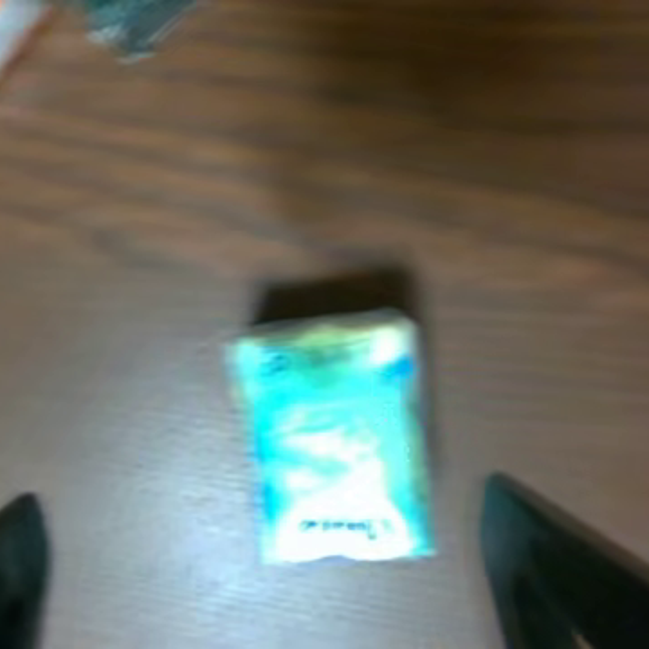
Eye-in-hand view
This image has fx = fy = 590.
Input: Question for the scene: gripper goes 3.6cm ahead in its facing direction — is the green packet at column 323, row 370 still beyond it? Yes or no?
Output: Yes.
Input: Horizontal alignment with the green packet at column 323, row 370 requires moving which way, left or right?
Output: Right.
